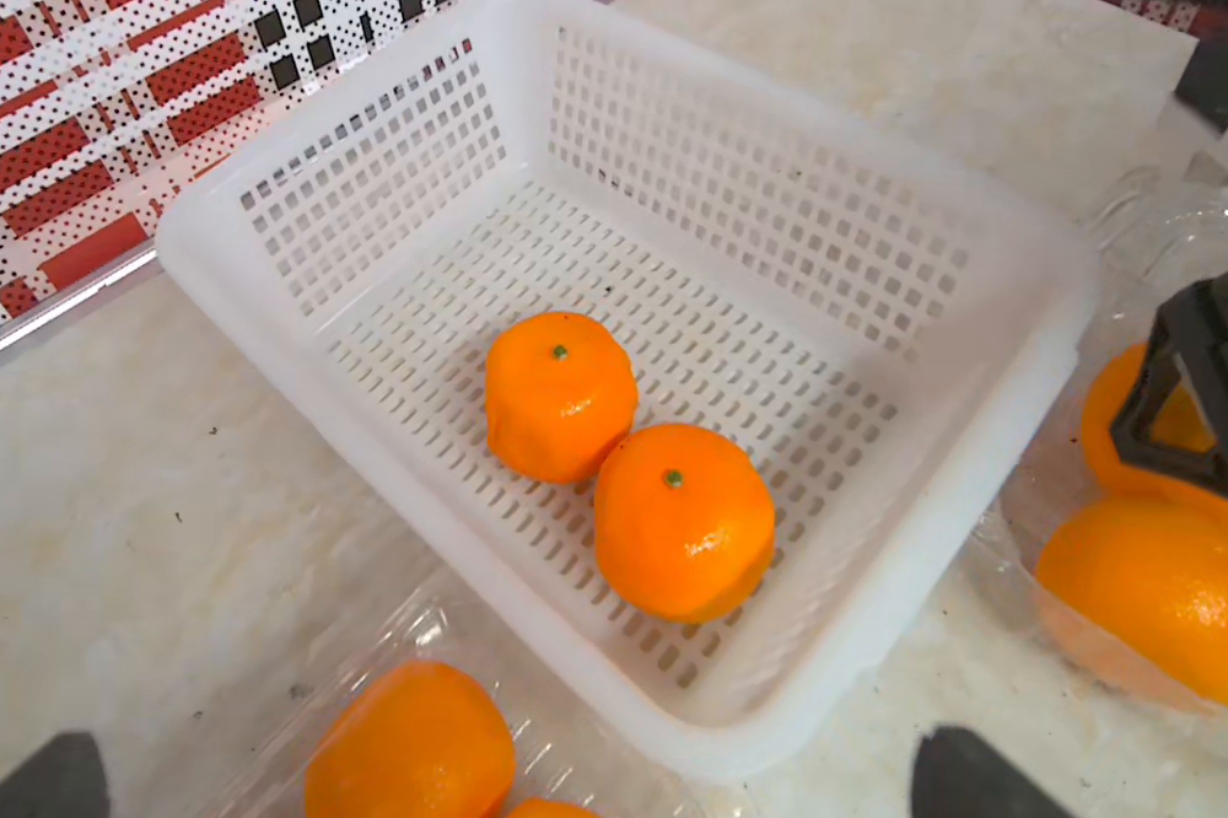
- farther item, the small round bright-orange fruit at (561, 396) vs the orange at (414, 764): the small round bright-orange fruit
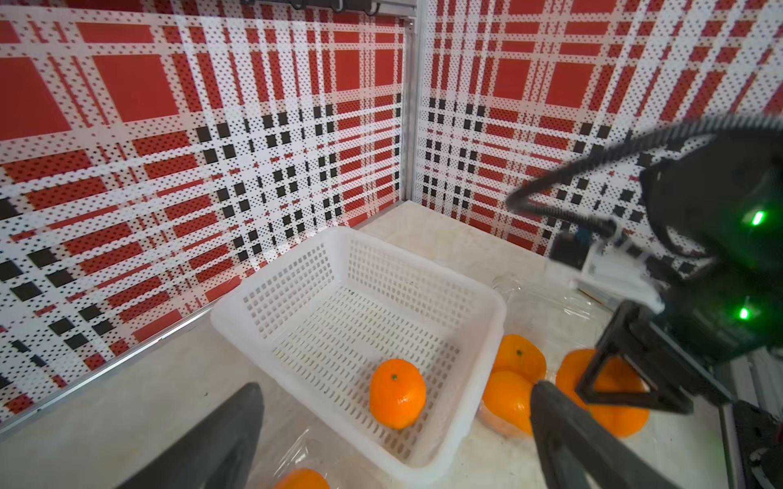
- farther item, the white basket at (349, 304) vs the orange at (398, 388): the white basket
